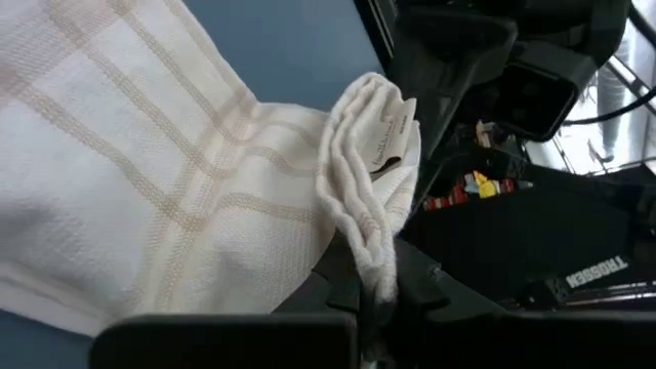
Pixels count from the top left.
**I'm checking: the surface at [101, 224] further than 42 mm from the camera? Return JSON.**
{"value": true}

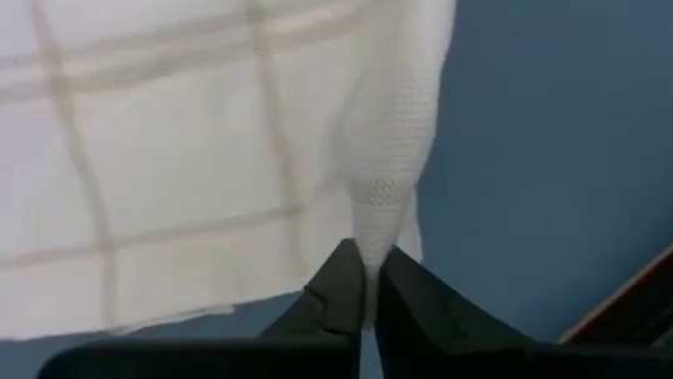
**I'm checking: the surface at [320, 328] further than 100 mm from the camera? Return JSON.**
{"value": false}

